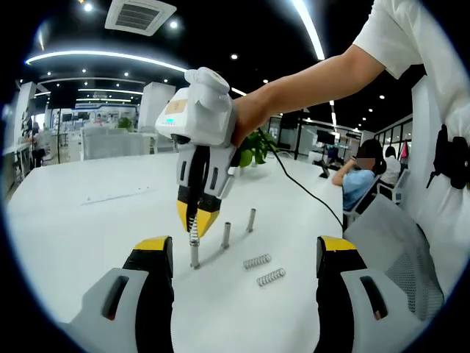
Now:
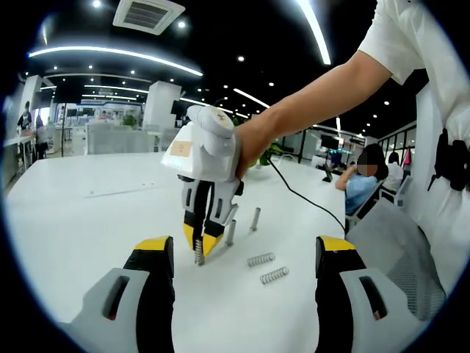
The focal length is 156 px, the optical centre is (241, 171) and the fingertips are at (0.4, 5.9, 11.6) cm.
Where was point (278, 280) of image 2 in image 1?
[275, 282]
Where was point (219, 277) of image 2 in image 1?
[216, 280]
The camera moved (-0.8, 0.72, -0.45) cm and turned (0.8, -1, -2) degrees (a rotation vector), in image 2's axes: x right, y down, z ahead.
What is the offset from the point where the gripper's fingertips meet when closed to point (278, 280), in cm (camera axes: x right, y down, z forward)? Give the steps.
Match in image 1: (275, 282)
Lens distortion: too large to triangulate
Depth by eye ~ 21.2 cm
Right of the camera ~ 6.4 cm
Down from the camera ~ 18.6 cm
From the fingertips = (right, down, depth) - fingertips = (6.4, 18.6, 21.2) - (0.4, 5.9, 11.6) = (6.0, 12.7, 9.6) cm
Between the fingers? no
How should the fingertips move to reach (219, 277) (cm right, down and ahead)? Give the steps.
Match in image 1: (216, 280)
Lens distortion: too large to triangulate
Depth by eye ~ 20.5 cm
Right of the camera ~ -3.4 cm
Down from the camera ~ 16.9 cm
From the fingertips = (right, down, depth) - fingertips = (-3.4, 16.9, 20.5) - (0.4, 5.9, 11.6) = (-3.8, 11.0, 8.9) cm
Between the fingers? no
